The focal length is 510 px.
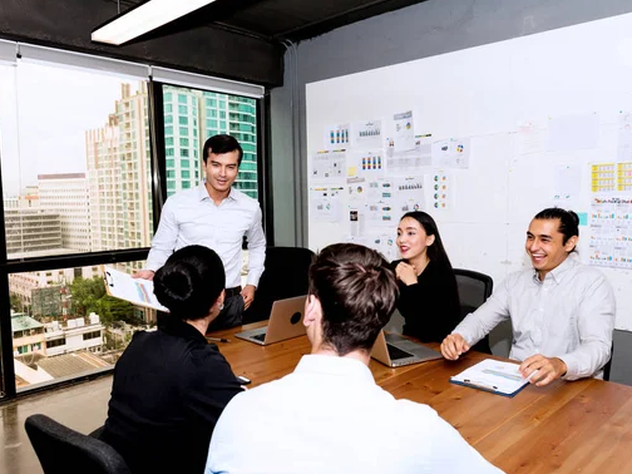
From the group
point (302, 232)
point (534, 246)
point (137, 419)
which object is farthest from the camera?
point (302, 232)

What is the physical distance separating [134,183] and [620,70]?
339 cm

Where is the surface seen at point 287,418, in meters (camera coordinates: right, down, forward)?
(-0.05, 0.29, 0.83)

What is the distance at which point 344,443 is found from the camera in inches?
31.2

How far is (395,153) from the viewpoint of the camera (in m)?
3.81

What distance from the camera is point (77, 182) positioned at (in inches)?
152

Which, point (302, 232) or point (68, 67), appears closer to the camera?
point (68, 67)

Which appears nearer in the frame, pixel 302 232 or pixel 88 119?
pixel 88 119

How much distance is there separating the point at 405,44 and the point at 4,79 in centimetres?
275

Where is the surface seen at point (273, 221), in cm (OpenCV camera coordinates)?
(-40, -15, 486)

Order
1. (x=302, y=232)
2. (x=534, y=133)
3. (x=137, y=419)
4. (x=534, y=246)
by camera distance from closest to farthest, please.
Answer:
(x=137, y=419) → (x=534, y=246) → (x=534, y=133) → (x=302, y=232)

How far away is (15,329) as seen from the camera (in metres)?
3.58

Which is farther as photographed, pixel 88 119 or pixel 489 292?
pixel 88 119

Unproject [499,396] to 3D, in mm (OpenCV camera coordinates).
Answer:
(581, 505, 1610)

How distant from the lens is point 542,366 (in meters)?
1.63

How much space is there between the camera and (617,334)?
290 cm

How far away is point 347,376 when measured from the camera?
2.87 ft

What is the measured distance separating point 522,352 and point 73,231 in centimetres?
315

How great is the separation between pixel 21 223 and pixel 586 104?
3.66 meters

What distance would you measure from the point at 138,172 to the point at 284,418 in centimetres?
361

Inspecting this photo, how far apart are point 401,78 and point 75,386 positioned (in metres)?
3.27

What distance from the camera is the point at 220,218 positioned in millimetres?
3083

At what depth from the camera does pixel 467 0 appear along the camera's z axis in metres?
3.42
